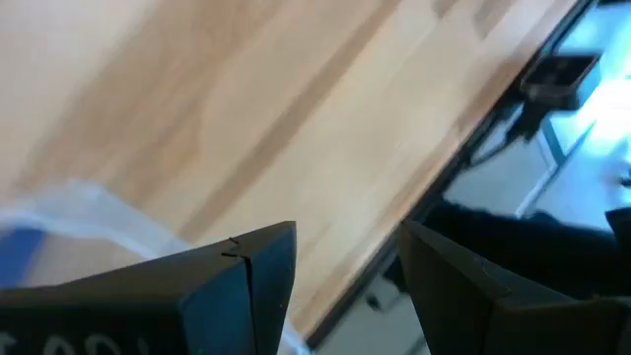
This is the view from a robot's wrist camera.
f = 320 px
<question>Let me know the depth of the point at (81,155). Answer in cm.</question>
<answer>16.7 cm from the camera.</answer>
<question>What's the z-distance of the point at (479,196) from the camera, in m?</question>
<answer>Looks like 0.318 m.</answer>
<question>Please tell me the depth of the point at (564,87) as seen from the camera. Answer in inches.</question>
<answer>About 9.8 in.</answer>
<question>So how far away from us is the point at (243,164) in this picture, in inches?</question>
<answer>Roughly 8.1 in from the viewpoint.</answer>
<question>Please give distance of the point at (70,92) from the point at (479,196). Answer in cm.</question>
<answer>~33.3 cm</answer>
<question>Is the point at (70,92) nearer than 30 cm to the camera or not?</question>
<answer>Yes</answer>
